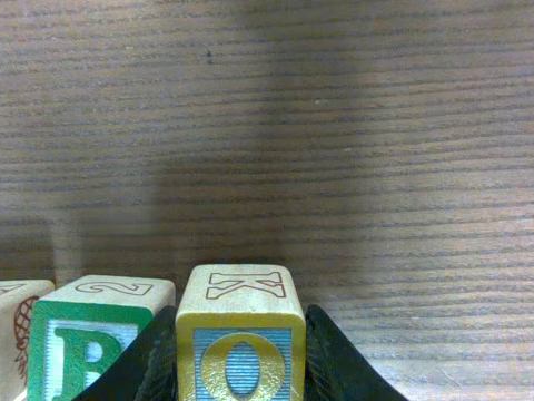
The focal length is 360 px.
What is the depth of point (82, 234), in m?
0.116
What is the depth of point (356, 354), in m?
0.069
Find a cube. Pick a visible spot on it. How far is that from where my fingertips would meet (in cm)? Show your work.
Where the fingertips would meet: pixel (230, 329), depth ≈ 9.5 cm
Cube: pixel (239, 313), depth ≈ 7.8 cm
Ahead = object depth - fingertip depth = 7.8 - 9.5 = -1.7 cm
Right of the fingertips ≈ 0.2 cm
Down from the fingertips ≈ -1.0 cm
Distance = √(ahead² + right² + down²) = √((-1.7)² + 0.2² + (-1.0)²) = 2.0 cm
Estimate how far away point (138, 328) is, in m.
0.085
